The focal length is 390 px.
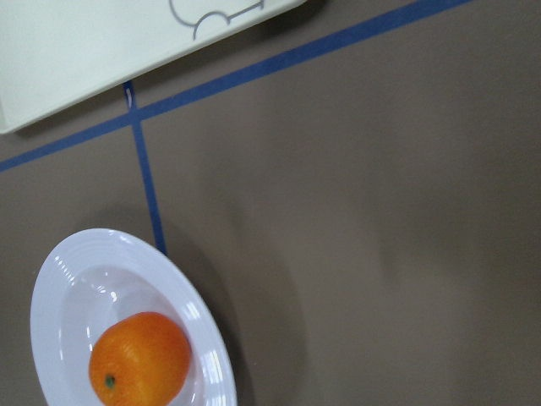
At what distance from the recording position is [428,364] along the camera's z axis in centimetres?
23.1

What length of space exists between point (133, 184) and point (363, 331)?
0.700 ft

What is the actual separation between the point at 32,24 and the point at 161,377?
334 millimetres

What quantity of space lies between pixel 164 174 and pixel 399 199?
18.0 cm

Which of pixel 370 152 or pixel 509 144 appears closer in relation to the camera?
pixel 509 144

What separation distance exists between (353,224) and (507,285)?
0.288ft

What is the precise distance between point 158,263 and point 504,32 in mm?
247

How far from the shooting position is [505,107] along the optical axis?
0.652 ft

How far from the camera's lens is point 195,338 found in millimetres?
269

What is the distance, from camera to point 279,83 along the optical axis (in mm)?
255

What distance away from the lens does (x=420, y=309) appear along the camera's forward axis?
0.229m

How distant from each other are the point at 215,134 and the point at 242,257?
91mm

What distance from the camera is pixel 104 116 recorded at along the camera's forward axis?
333 millimetres

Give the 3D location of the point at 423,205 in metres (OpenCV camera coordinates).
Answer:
(0.087, 0.002, 0.222)

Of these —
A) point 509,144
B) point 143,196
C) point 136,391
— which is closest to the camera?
point 509,144

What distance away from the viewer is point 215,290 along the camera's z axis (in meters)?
0.298

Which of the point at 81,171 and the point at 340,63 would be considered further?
the point at 81,171

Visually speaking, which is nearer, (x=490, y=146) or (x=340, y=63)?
(x=490, y=146)

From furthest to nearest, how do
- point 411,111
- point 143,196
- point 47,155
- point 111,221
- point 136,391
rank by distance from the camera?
point 47,155, point 111,221, point 143,196, point 136,391, point 411,111

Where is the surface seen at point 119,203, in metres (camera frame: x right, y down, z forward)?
(-0.131, 0.001, 0.337)

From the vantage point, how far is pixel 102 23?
1.046 feet

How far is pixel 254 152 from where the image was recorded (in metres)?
0.269

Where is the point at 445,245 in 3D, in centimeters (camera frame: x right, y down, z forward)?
(9.8, 2.5, 21.9)
